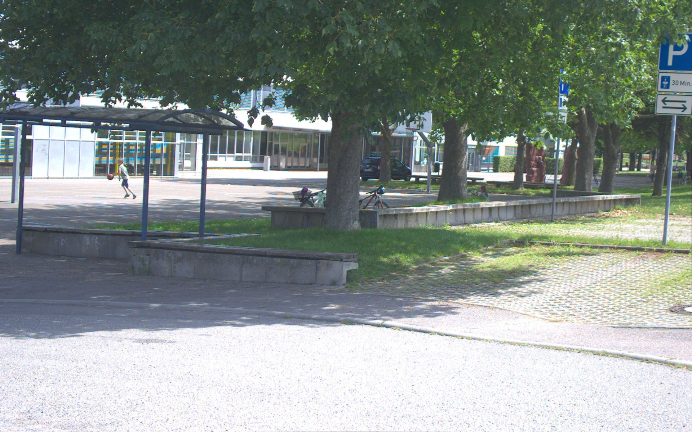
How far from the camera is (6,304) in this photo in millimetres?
15349

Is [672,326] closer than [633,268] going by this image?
Yes

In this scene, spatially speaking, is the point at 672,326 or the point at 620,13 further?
the point at 620,13

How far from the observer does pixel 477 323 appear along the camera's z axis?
513 inches

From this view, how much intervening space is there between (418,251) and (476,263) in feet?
2.83

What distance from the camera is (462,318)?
1328cm

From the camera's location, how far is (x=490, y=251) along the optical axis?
758 inches

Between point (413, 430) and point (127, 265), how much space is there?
12966mm

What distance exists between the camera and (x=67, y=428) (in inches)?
313

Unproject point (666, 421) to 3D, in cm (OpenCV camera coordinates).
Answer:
(211, 136, 804)

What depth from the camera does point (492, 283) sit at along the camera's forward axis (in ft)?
53.4

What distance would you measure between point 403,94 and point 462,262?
117 inches

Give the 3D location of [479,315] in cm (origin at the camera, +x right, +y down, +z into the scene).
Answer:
(150, 114, 1365)

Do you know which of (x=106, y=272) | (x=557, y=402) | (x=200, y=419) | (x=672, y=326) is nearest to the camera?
(x=200, y=419)

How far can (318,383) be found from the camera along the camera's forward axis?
9519mm

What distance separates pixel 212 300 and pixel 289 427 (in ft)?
24.1

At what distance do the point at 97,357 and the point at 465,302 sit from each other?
5270 mm

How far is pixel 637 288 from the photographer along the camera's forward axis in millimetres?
15750

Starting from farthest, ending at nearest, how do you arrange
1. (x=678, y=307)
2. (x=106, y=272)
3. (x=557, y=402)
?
(x=106, y=272) → (x=678, y=307) → (x=557, y=402)

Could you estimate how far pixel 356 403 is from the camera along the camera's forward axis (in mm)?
8669

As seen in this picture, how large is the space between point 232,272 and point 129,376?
7.05 m

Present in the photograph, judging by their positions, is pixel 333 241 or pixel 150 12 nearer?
pixel 150 12

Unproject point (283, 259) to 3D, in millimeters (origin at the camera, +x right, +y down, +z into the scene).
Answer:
(-812, 631, 16611)
